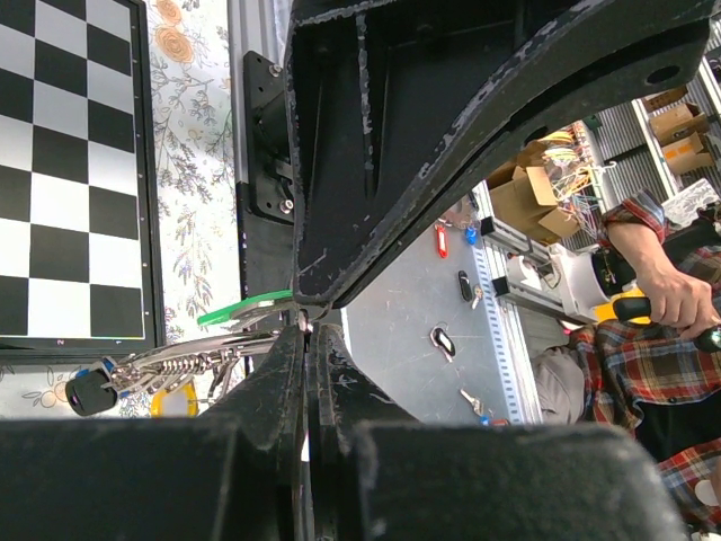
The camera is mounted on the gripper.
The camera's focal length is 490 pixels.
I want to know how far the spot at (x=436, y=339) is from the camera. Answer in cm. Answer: Maybe 63.3 cm.
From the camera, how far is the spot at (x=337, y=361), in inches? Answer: About 4.2 in from the camera.
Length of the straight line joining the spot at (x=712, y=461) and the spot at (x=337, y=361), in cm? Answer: About 107.5 cm apart.
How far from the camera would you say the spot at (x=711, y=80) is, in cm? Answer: I'd estimate 341.5 cm.
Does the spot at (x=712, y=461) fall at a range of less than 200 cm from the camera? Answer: yes
